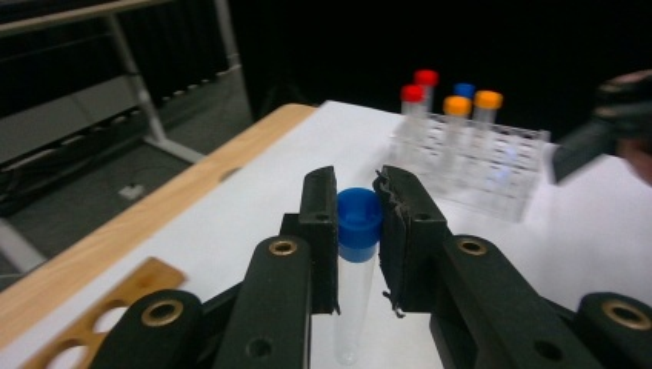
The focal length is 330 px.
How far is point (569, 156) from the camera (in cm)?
20.2
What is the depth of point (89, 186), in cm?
150.9
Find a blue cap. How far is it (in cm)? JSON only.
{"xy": [359, 203], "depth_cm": 9.4}
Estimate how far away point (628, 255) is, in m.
0.321
